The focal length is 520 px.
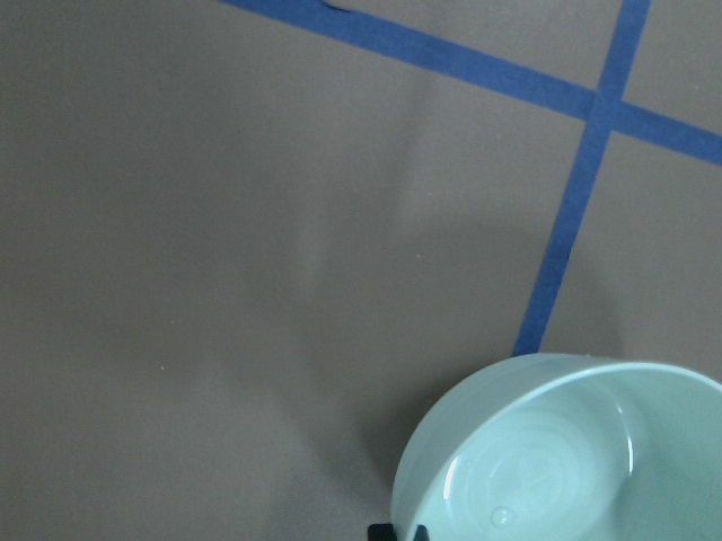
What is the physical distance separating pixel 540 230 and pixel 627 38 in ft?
0.222

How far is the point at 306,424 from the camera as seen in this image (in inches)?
7.15

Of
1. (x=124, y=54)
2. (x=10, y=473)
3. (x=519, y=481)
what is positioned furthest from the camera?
(x=519, y=481)

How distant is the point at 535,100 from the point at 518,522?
152mm

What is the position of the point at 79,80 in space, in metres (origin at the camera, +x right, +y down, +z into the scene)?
(-0.080, -0.055, 0.149)

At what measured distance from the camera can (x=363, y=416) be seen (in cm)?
18.4

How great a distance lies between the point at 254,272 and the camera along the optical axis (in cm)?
16.8

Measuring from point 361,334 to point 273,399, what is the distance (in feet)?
0.122

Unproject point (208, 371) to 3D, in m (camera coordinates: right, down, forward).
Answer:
(-0.050, 0.033, 0.173)

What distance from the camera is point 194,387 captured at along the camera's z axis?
17.3 cm

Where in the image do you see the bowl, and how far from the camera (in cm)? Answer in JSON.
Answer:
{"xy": [565, 462], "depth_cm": 19.4}

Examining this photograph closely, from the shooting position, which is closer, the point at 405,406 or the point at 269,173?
the point at 269,173

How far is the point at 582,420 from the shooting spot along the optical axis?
0.626 ft

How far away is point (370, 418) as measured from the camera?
0.185 m

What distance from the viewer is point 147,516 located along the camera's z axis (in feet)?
0.591

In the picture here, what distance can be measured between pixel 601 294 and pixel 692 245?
0.126 ft

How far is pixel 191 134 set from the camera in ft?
0.513

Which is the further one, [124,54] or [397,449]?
[397,449]
